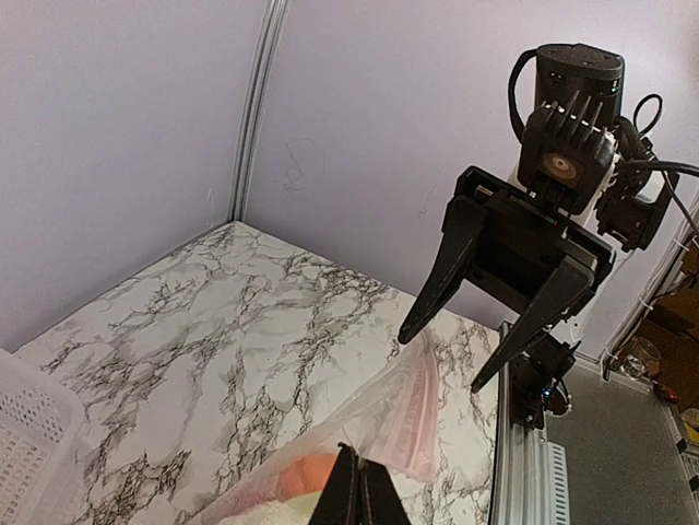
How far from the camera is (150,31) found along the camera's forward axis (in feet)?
1.443

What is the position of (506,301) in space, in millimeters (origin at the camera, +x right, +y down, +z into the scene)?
(94, 20, 218)

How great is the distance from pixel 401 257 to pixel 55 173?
2.316 ft

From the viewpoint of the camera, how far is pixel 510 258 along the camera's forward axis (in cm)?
20.9

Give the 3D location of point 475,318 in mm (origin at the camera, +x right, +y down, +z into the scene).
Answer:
(282, 116, 839)

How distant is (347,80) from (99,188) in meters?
0.535

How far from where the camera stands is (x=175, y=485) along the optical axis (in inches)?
13.28

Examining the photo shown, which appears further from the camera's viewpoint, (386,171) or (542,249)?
(386,171)

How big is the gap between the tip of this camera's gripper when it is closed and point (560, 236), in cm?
15.5

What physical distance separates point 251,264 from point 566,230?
0.672 metres

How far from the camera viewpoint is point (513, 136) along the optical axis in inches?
25.79

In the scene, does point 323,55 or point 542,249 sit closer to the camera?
point 542,249

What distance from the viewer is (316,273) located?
80.0cm

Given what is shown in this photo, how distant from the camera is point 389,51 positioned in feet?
2.189

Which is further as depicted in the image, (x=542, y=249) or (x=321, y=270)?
(x=321, y=270)

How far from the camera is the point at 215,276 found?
69.1 centimetres

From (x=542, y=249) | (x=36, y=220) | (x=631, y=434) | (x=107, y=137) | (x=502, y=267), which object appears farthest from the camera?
(x=631, y=434)

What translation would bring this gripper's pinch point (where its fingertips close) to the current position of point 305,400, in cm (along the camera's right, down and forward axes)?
(-7.5, 13.5, 41.1)

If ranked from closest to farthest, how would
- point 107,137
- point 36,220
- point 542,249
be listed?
1. point 542,249
2. point 36,220
3. point 107,137

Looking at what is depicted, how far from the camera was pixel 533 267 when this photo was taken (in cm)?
20.1

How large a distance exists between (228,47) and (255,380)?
2.096ft

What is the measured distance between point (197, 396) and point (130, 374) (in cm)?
10.6

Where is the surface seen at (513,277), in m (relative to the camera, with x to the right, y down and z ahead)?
(0.096, 0.005, 0.212)

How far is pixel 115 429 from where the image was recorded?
365 millimetres

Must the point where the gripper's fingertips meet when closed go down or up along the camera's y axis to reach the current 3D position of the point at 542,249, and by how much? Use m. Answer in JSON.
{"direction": "up", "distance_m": 0.064}

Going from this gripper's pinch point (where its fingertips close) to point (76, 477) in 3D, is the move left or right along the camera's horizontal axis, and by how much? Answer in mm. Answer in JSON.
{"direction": "left", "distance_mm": 322}

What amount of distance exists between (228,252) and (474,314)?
0.578m
